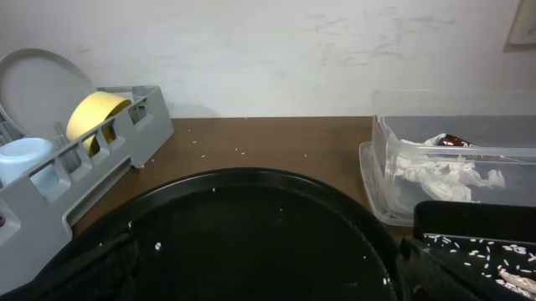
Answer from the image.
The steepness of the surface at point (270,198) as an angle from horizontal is 1°.
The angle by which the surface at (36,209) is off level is 86°.
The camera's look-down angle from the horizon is 30°.
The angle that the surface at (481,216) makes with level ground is 78°.
